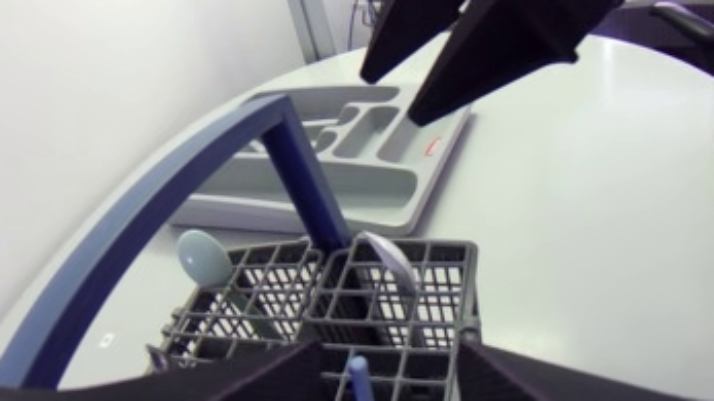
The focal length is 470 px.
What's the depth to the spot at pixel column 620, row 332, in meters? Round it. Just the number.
0.28

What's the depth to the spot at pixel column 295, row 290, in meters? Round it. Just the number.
0.22

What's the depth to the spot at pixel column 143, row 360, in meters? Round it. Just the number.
0.38

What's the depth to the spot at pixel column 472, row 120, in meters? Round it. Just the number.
0.58

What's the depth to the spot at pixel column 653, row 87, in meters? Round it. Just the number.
0.55

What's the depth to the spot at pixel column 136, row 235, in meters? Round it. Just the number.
0.11

